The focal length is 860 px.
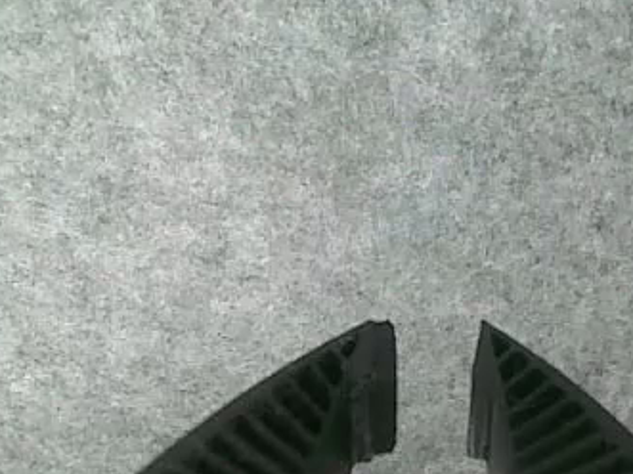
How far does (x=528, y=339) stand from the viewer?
0.766ft

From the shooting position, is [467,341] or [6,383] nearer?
[467,341]

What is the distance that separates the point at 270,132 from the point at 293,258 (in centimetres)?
3.5

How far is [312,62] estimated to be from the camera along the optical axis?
0.702ft

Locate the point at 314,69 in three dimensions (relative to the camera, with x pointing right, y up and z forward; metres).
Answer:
(-0.001, 0.041, 0.215)

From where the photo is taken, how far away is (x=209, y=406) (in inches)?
10.20

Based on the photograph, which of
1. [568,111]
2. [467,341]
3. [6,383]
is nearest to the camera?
[568,111]

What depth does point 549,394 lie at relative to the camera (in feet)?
0.374

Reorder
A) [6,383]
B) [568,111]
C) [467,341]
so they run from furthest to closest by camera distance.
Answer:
[6,383], [467,341], [568,111]

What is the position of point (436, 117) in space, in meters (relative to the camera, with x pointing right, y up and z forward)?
(0.030, 0.030, 0.214)

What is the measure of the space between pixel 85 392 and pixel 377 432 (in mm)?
158

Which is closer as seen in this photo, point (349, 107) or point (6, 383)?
point (349, 107)

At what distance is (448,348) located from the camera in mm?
237

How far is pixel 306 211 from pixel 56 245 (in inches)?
2.70

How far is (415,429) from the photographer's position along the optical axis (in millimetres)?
249

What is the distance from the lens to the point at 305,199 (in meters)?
0.228

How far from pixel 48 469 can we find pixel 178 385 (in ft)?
0.172

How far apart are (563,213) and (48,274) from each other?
0.140 metres

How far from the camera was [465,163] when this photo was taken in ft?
0.713

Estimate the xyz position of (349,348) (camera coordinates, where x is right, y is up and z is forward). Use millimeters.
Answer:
(5, -17, 129)

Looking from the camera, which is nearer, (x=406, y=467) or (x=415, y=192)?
(x=415, y=192)

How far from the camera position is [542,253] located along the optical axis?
0.224 m

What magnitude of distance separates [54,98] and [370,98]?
79mm
